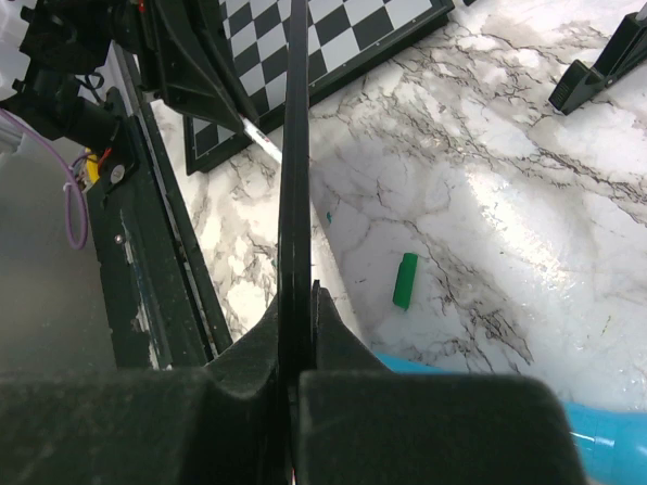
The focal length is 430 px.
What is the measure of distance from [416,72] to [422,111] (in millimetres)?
42

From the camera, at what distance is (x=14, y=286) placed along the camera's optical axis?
0.67m

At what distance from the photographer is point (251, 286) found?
0.41 metres

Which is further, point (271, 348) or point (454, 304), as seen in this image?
point (454, 304)

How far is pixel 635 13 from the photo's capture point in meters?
0.25

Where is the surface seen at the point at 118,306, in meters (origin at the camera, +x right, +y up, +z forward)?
(-0.245, -0.077, 0.508)

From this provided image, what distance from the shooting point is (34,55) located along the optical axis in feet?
1.38

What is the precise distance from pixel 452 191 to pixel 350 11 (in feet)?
0.71

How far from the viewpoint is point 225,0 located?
541mm

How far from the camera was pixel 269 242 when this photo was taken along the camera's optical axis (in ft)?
1.35

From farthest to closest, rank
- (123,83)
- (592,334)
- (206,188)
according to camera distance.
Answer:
(123,83)
(206,188)
(592,334)

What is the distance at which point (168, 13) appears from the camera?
324mm

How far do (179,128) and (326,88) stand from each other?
238 millimetres

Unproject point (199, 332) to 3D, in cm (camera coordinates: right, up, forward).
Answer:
(-12.5, -9.0, 42.8)

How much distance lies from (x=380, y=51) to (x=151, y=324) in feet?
1.20

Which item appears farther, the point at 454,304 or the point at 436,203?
the point at 436,203

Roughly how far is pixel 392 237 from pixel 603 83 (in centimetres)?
17.6

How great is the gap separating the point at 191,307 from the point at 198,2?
0.928 ft

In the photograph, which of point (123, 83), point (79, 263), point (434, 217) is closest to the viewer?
point (434, 217)

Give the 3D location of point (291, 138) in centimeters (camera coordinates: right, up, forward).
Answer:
(-0.8, 2.5, 10.4)

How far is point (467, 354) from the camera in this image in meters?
0.29

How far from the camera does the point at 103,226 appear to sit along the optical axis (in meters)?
0.58

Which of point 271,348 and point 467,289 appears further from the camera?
point 467,289
